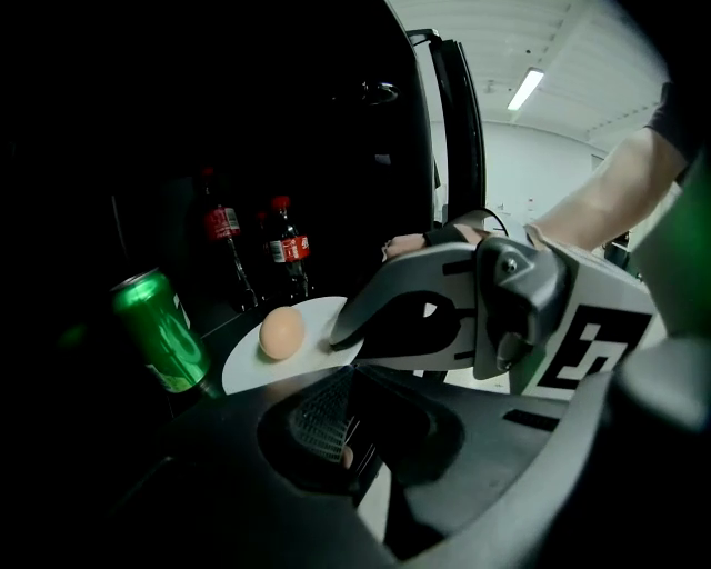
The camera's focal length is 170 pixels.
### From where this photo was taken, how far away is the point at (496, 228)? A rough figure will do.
The camera is 106 inches from the point at (496, 228).

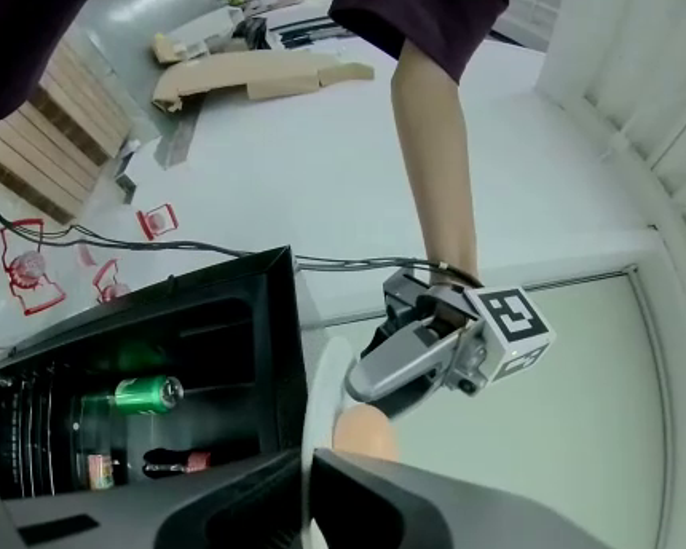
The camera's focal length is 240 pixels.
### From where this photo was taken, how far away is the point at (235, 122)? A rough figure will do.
The camera is 52 inches from the point at (235, 122).

